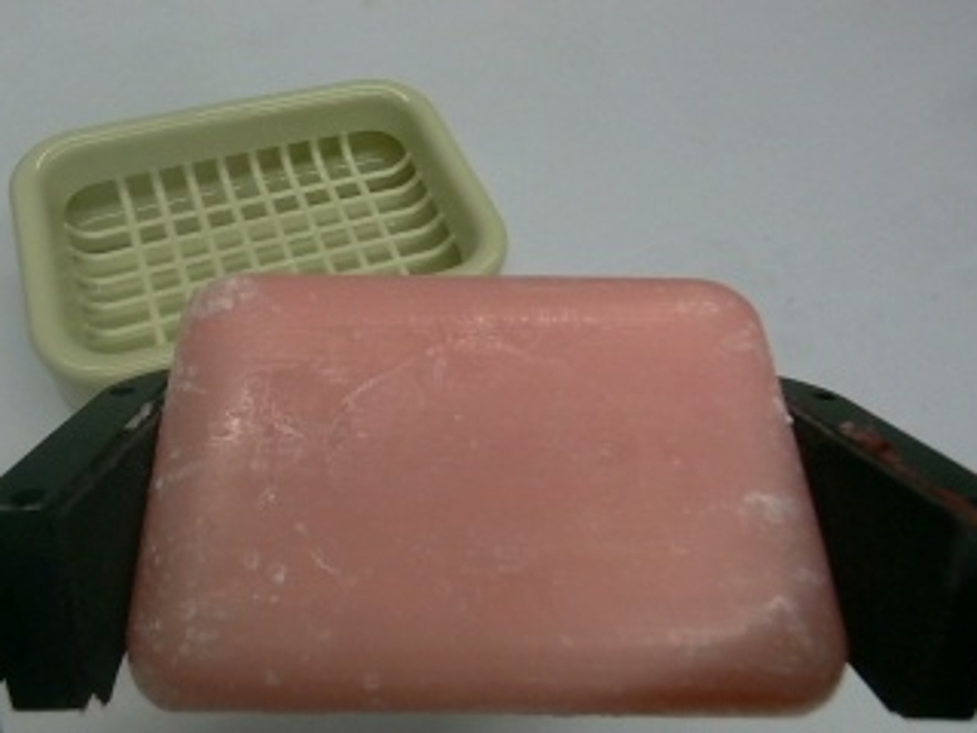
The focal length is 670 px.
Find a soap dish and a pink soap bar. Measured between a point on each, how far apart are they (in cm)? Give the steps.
Soap dish: pixel (315, 181), depth ≈ 20.8 cm
Pink soap bar: pixel (480, 520), depth ≈ 7.0 cm
Offset across the image ≈ 8.2 cm
Depth offset = 20.8 − 7.0 = 13.8 cm
Distance = √(offset across the image² + depth offset²) = √(8.2² + 13.8²) = 16.1 cm
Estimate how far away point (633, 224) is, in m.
0.23
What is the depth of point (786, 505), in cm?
7.2
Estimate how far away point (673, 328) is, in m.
0.08
